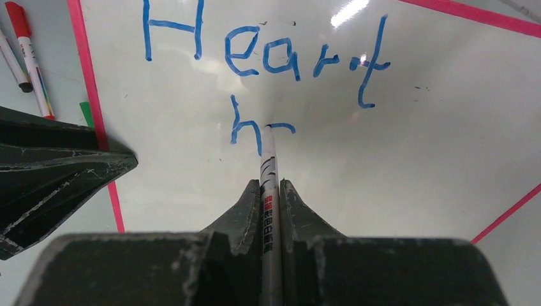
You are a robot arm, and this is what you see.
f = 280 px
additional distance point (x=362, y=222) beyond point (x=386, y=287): 22.7 cm
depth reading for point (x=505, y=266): 37.0 cm
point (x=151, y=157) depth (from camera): 20.3 cm
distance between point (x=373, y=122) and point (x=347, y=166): 4.1 cm
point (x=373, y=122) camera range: 18.6 cm
